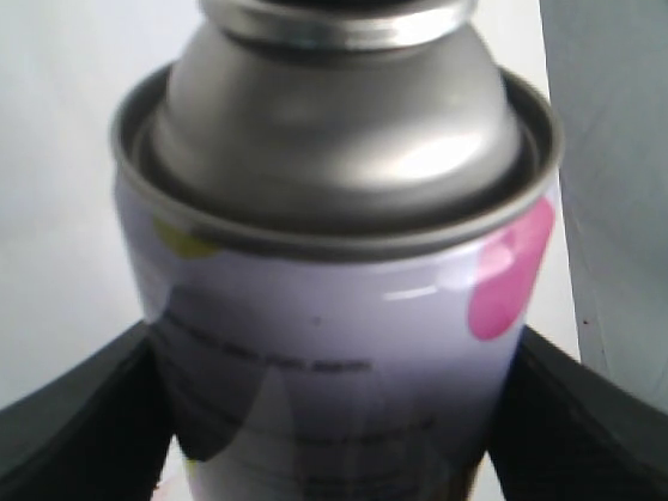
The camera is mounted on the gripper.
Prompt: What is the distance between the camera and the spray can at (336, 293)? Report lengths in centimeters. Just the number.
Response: 6.6

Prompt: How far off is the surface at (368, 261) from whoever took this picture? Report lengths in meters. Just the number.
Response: 0.066

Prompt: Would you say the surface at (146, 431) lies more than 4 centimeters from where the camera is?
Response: Yes.

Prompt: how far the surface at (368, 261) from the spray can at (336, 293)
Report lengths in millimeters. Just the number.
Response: 5

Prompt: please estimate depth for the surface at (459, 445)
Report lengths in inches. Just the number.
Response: 3.6

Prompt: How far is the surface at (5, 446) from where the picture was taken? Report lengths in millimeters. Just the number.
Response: 69

